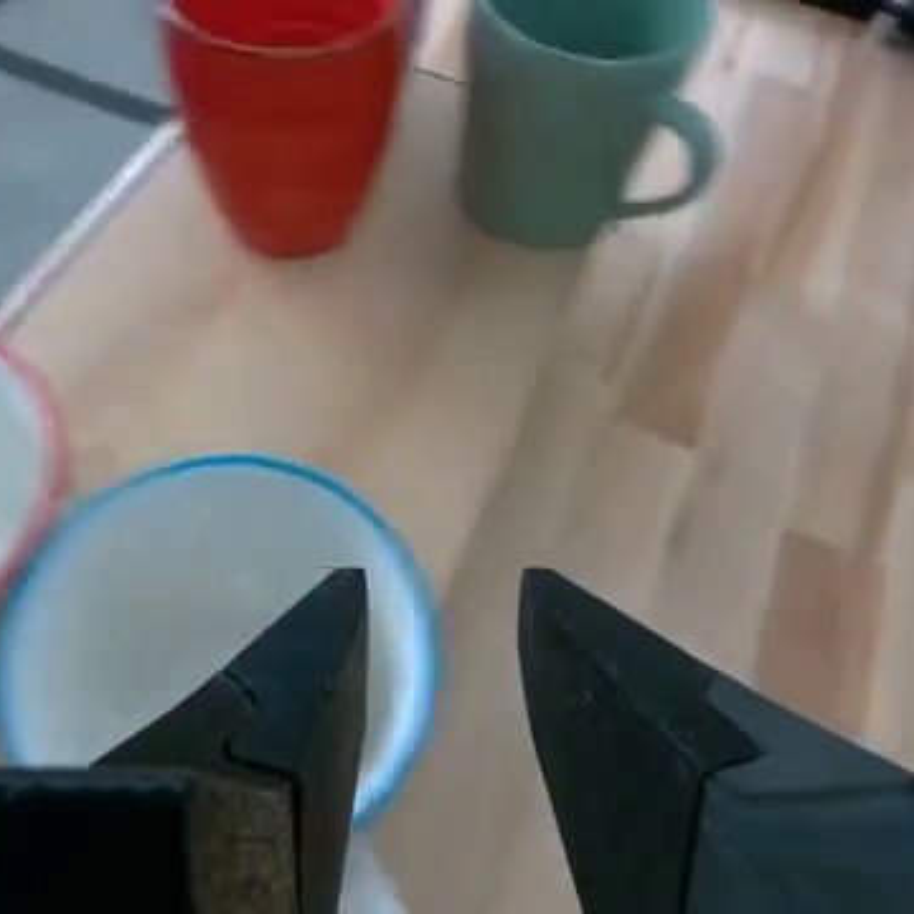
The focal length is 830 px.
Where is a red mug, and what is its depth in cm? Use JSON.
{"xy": [285, 64], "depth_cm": 25.4}
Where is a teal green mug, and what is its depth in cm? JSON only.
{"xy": [580, 62], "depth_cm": 27.0}
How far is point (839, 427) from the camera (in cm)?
37.5
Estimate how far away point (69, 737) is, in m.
0.153
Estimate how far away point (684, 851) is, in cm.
6.3
